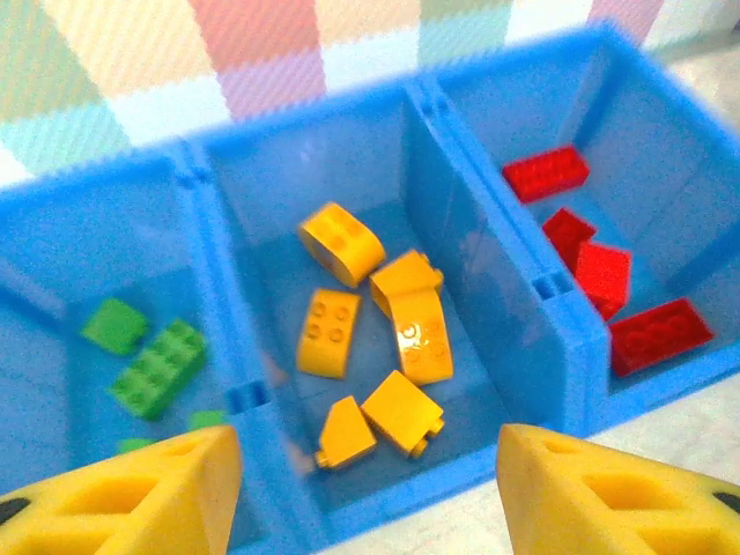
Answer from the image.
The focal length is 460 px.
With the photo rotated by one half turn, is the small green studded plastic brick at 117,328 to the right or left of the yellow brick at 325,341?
Right.
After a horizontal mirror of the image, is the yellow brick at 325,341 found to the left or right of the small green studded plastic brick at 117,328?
Left.
